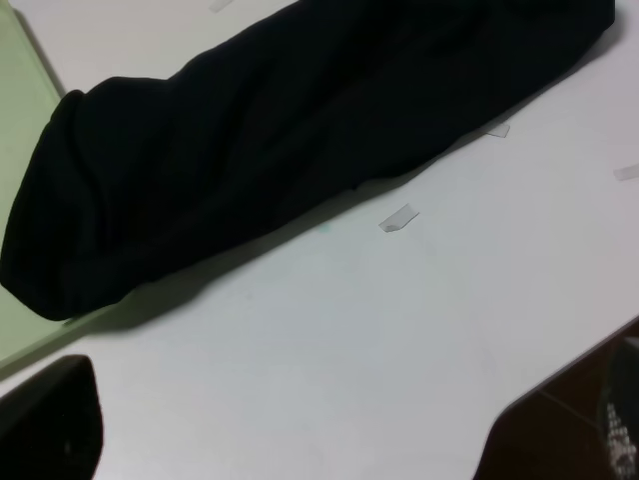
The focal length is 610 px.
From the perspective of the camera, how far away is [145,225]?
14.17 inches

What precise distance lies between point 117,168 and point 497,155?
0.26 meters

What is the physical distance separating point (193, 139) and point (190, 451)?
0.18 m

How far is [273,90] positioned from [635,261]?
259 mm

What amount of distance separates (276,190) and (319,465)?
171 millimetres

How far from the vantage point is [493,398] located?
1.131 ft

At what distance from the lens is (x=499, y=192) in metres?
0.42

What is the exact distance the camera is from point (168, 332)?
37.6cm

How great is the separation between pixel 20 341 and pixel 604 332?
350 mm

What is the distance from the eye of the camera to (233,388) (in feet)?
1.17

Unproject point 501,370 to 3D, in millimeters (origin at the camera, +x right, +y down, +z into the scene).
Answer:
(106, 77, 353)

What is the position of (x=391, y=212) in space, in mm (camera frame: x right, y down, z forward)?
(50, -16, 413)

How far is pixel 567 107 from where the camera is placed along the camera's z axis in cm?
45.5

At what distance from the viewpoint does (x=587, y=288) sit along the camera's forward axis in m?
0.38

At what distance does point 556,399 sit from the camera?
1.118 ft

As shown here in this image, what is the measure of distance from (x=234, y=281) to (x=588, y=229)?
9.19 inches

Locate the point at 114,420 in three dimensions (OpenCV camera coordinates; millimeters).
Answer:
(-117, 105, 350)

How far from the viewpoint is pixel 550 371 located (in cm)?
35.1
